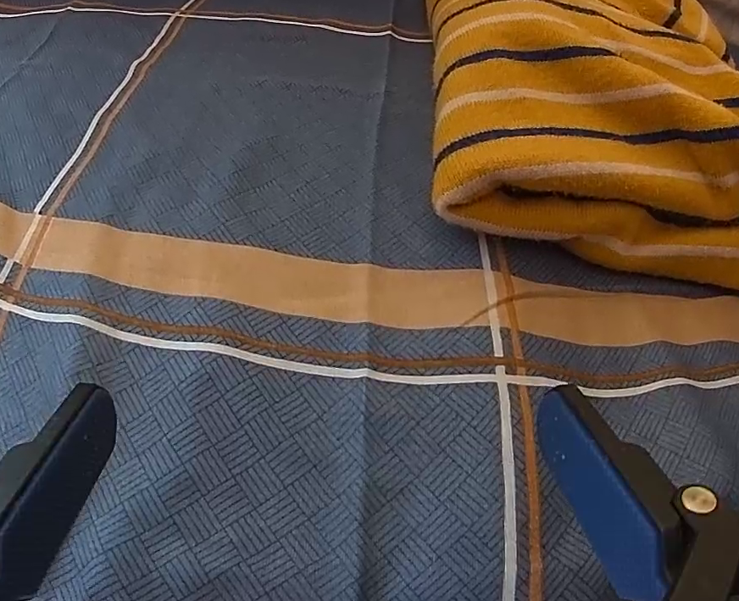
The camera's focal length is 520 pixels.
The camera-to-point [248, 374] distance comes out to 15.4cm.
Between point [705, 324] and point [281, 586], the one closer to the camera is point [281, 586].
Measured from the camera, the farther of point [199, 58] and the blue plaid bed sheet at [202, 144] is point [199, 58].
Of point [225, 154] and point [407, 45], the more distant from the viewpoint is point [407, 45].
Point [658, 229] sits 18.8cm from the camera.
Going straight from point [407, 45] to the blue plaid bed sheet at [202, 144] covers 15.0cm.
